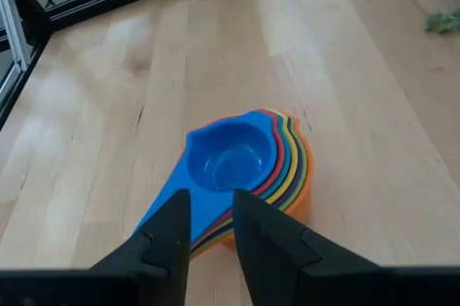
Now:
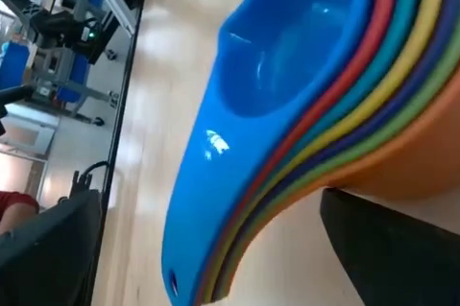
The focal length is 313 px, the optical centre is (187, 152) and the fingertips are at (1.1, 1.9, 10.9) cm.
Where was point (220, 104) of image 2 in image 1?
[190, 178]
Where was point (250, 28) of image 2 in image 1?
[206, 142]
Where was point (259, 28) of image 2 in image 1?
[211, 144]
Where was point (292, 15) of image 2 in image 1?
[229, 145]
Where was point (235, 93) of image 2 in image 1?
[195, 173]
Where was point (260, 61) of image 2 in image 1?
[207, 161]
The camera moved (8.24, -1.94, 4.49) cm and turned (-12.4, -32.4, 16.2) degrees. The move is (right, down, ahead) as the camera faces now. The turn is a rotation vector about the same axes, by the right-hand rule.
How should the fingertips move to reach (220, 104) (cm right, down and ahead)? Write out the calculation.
Match in image 1: (190, 178)
Lens distortion: small
Without the rotation = (190, 178) rotated by (12.4, 32.4, -16.2) degrees = (387, 76)
Shift in x = 387 − 220 = 167 px
Pixels from centre = 387 − 187 = 200 px
Depth = (focal length × move right − pixels from centre × move ahead) ÷ shift = (313 × 8.24 − 200 × 4.49) ÷ 167 = (2579.12 − 898) ÷ 167 = 1681.12 ÷ 167 = 10.1 cm
Right of the camera = (x − centre x) × depth ÷ focal length = (220 − 187) × 10.1 ÷ 313 = 1.1 cm
Down from the camera = (y − centre y) × depth ÷ focal length = (104 − 152) × 10.1 ÷ 313 = -1.5 cm
Offset = (right, down, depth) − fingertips = (1.1, -1.5, 10.1) − (1.1, 1.9, 10.9) = (0.0, -3.4, -0.8) cm
If I closed now, would that point be between the fingertips? no
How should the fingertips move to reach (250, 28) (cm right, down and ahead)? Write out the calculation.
Match in image 1: (206, 142)
Lens distortion: small
Without the rotation = (206, 142) rotated by (12.4, 32.4, -16.2) degrees = (400, 25)
Shift in x = 400 − 250 = 150 px
Pixels from centre = 400 − 187 = 213 px
Depth = (focal length × move right − pixels from centre × move ahead) ÷ shift = (313 × 8.24 − 213 × 4.49) ÷ 150 = (2579.12 − 956.37) ÷ 150 = 1622.75 ÷ 150 = 10.8 cm
Right of the camera = (x − centre x) × depth ÷ focal length = (250 − 187) × 10.8 ÷ 313 = 2.2 cm
Down from the camera = (y − centre y) × depth ÷ focal length = (28 − 152) × 10.8 ÷ 313 = -4.3 cm
Offset = (right, down, depth) − fingertips = (2.2, -4.3, 10.8) − (1.1, 1.9, 10.9) = (1.1, -6.2, -0.1) cm
If I closed now, would that point be between the fingertips? no
